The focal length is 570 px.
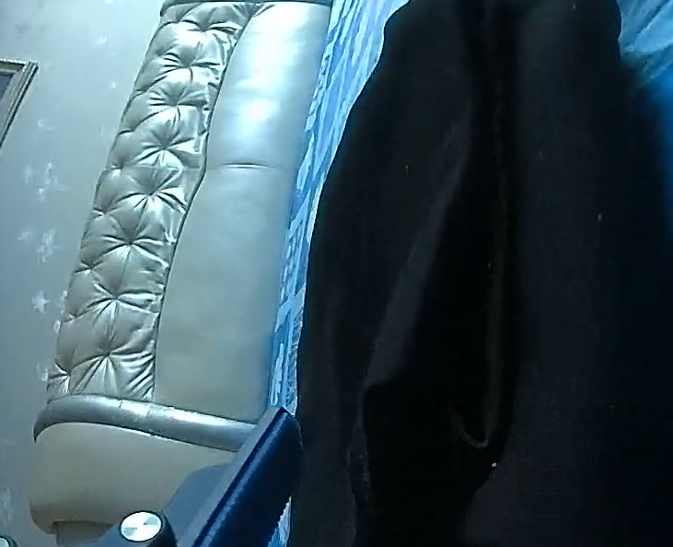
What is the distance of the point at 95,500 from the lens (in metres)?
1.06

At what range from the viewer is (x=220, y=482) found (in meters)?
0.10

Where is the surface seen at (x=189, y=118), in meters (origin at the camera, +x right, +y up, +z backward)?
(-0.410, 0.406, -1.452)

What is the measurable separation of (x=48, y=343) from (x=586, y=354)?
5.359 ft

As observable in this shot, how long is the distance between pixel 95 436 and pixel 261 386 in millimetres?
393

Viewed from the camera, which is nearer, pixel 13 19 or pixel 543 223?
pixel 543 223

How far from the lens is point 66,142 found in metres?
1.66

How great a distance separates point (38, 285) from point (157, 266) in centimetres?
51.6

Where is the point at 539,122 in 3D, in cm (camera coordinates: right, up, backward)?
(4.5, 3.5, -12.0)

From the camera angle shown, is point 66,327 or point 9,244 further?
point 9,244

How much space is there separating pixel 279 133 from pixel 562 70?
131.9cm

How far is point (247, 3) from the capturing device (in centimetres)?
156.7

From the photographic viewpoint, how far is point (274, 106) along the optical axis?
1413 mm

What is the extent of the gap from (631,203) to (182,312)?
1.21 metres

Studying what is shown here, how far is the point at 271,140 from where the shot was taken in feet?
4.53

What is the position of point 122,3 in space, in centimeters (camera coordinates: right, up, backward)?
(-86.2, 98.5, -186.5)

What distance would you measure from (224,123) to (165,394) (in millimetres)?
687

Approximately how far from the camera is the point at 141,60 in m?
1.80

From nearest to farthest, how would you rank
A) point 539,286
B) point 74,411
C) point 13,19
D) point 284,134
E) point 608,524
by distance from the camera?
1. point 608,524
2. point 539,286
3. point 74,411
4. point 284,134
5. point 13,19

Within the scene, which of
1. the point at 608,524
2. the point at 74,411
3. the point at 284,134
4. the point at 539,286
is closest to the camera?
the point at 608,524

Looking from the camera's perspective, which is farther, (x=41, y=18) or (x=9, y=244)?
(x=41, y=18)

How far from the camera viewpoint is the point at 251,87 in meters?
1.45

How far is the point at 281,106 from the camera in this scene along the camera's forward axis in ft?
4.64
